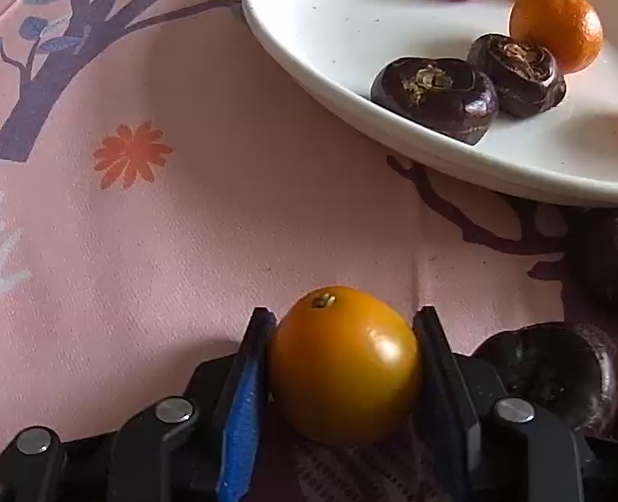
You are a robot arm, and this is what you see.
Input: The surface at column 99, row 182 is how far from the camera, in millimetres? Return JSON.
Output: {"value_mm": 162}
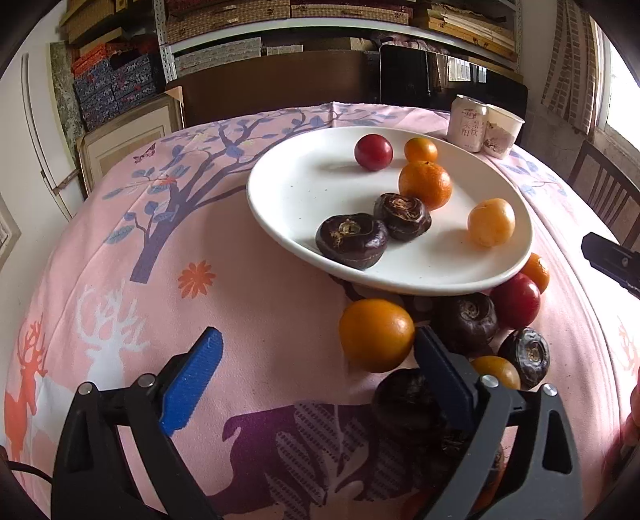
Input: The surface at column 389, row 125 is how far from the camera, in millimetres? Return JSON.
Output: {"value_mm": 370}
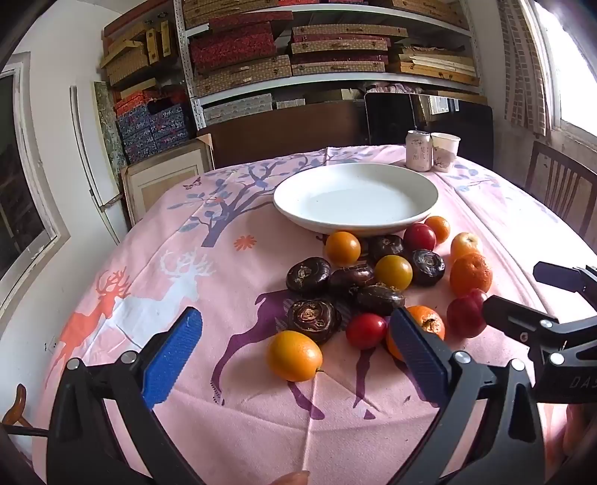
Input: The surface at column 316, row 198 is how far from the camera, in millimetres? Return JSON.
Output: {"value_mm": 378}
